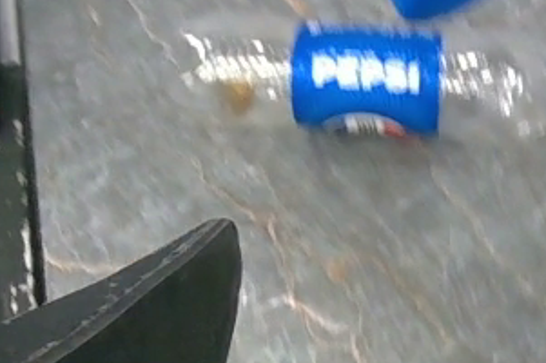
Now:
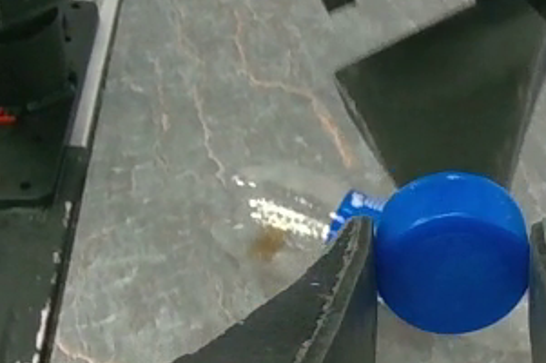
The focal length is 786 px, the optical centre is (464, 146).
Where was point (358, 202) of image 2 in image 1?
[315, 29]
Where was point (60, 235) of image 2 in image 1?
[19, 155]
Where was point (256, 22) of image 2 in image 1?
out of view
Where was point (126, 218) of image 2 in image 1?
[81, 122]
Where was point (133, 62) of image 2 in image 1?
out of view
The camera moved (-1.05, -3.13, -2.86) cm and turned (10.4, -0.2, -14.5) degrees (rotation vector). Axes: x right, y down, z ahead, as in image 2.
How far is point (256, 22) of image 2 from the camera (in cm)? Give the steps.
Same point in image 1: out of view, so can't triangulate
Estimated depth ~ 62.4 cm
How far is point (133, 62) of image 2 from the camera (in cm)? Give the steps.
Same point in image 1: out of view, so can't triangulate
Estimated depth ~ 56.6 cm
